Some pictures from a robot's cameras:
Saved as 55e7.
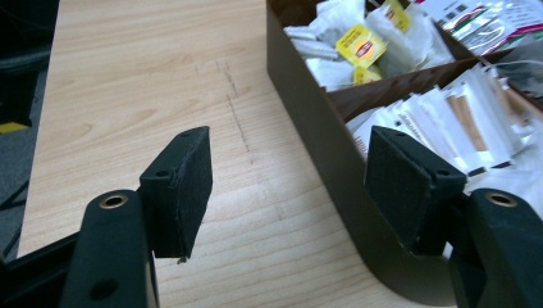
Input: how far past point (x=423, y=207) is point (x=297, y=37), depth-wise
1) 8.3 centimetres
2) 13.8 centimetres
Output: 2
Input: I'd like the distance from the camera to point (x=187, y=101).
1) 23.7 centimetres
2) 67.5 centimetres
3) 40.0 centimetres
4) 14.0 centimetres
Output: 1
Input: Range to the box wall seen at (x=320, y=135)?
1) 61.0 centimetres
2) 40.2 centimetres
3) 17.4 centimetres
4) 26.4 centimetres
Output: 3
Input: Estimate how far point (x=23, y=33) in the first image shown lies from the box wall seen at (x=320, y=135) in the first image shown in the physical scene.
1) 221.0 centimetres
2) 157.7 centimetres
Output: 2
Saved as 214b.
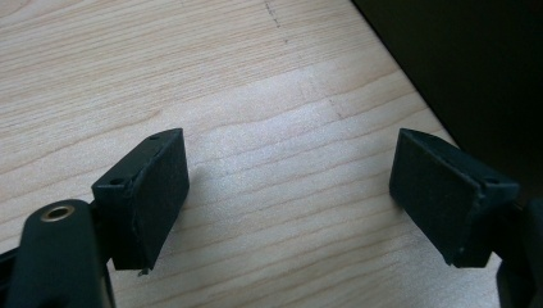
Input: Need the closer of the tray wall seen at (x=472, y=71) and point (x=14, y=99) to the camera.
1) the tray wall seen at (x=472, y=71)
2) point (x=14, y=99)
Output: 1
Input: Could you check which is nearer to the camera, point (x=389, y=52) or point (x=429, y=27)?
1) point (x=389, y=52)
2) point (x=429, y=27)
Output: 2
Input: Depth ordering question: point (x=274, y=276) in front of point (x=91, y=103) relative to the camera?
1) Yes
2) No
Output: 1
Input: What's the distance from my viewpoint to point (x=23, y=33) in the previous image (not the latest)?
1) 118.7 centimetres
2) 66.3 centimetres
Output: 1
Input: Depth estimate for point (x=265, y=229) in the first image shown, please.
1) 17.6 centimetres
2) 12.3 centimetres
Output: 1
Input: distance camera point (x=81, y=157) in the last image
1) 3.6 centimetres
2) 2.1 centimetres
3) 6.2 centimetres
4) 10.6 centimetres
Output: 4
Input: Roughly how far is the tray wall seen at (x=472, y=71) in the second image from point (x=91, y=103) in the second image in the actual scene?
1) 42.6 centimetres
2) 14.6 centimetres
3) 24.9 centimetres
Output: 2
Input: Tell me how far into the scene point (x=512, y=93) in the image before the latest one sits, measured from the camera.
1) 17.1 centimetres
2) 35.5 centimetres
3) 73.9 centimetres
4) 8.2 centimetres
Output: 1
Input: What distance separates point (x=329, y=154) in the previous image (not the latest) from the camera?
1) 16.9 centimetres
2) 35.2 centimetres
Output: 1
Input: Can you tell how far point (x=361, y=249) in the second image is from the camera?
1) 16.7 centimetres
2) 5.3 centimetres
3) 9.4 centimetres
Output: 3
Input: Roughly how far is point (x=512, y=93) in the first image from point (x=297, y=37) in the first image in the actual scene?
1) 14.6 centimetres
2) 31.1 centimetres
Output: 1
